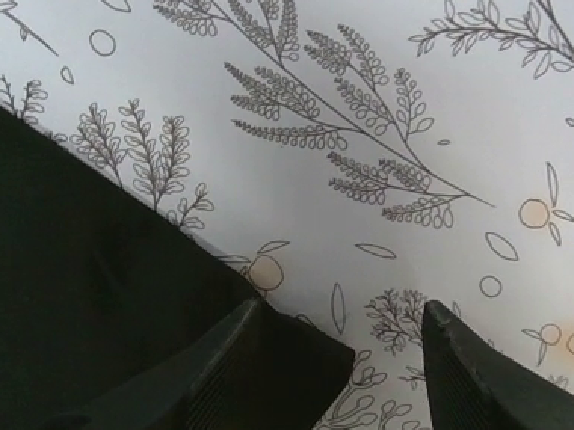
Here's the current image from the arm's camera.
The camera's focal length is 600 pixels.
Given the spot at pixel x=222, y=340 and the spot at pixel x=370, y=394, the farther one from the lens is the spot at pixel x=370, y=394.
distance from the spot at pixel x=163, y=323 to the spot at pixel x=410, y=282 is roughly 7 cm
Seen from the camera, the spot at pixel x=396, y=329 lies at a depth of 16 cm.
The distance of the spot at pixel x=428, y=236 from the spot at pixel x=370, y=394 is about 5 cm.
The z-distance from the camera to the spot at pixel x=410, y=282 is 16 cm.
